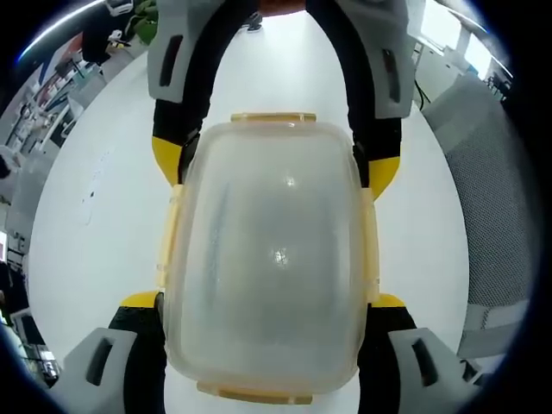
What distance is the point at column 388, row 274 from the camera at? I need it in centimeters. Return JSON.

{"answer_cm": 13.8}

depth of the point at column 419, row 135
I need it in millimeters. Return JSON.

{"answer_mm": 198}

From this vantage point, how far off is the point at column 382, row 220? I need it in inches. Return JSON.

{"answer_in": 6.2}

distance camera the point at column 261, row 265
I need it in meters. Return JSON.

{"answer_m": 0.139}

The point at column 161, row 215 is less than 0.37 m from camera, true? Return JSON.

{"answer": true}

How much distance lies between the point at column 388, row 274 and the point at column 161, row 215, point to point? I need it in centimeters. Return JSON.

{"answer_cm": 24.0}

